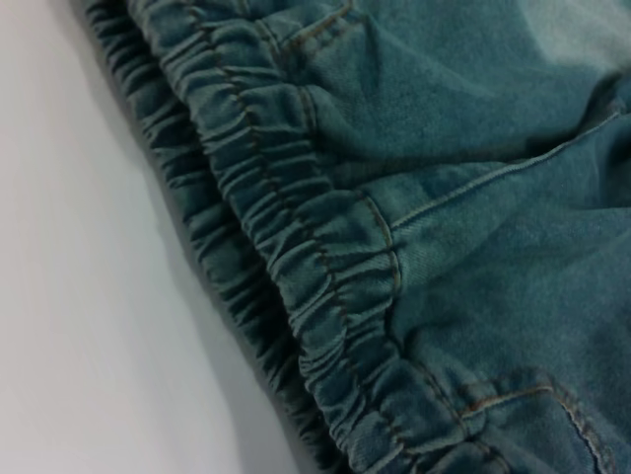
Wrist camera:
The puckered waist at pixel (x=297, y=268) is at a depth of 0.19 m.
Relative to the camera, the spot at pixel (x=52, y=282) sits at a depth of 0.17 m.
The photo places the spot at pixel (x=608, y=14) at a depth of 0.41 m.
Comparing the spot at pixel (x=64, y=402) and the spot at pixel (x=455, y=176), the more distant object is the spot at pixel (x=455, y=176).
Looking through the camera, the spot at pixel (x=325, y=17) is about 0.23 m away.
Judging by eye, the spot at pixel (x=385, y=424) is 0.19 m from the camera.
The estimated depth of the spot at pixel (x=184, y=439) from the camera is 0.17 m.
